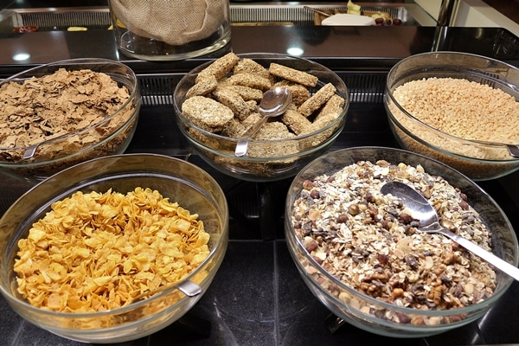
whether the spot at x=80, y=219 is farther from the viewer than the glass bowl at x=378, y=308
Yes

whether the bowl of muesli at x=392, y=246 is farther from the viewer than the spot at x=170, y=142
No

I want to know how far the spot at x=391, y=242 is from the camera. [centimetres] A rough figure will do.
73 cm

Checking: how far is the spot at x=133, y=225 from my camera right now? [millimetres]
795 mm

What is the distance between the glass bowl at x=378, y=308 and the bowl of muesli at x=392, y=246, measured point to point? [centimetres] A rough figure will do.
9 cm

